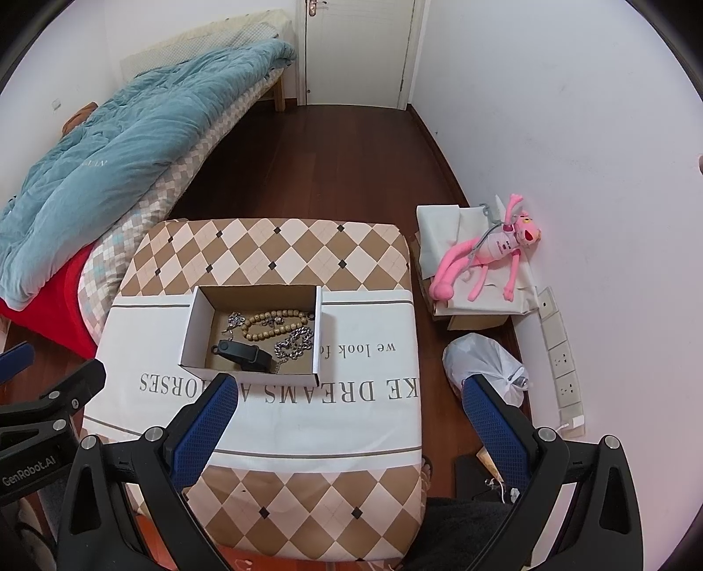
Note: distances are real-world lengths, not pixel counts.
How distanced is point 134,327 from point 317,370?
355 mm

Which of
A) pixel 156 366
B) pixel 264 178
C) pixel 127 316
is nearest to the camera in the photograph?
pixel 156 366

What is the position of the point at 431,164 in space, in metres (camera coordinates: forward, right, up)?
(1.450, 0.499, 0.819)

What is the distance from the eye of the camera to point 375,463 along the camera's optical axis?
0.30 m

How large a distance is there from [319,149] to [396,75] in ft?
3.54

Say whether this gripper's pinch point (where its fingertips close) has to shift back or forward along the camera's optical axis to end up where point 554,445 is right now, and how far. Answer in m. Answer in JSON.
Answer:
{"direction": "back", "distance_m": 0.074}

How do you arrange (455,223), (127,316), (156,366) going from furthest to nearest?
(455,223)
(127,316)
(156,366)

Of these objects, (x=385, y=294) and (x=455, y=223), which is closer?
(x=385, y=294)

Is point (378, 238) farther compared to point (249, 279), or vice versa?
point (378, 238)

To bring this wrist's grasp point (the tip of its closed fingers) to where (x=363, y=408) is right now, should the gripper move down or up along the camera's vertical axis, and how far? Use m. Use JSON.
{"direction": "down", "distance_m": 0.110}

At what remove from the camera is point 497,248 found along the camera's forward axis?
73.8cm

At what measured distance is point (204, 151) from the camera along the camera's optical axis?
718 millimetres

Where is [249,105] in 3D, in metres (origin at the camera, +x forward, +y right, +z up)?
(1.012, -0.489, 0.946)

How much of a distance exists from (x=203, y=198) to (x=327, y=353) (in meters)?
1.24

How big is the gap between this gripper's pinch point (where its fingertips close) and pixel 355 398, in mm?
240

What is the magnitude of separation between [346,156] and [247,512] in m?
1.61

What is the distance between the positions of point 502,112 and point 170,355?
1.22 m

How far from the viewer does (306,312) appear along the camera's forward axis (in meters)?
0.41

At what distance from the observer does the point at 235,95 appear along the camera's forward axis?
2.715ft

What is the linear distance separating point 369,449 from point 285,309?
0.23 m

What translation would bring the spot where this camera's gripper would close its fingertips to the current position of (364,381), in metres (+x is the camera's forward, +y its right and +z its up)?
(0.232, 0.019, -0.078)

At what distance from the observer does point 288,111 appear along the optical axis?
1.77 m

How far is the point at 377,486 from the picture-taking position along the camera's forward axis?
28.8 centimetres

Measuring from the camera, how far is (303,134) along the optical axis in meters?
1.55

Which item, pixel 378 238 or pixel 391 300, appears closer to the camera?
pixel 391 300

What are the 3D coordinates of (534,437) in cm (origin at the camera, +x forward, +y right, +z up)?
(6.3, 5.9, -4.4)

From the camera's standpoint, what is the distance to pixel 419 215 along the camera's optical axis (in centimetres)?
90.5
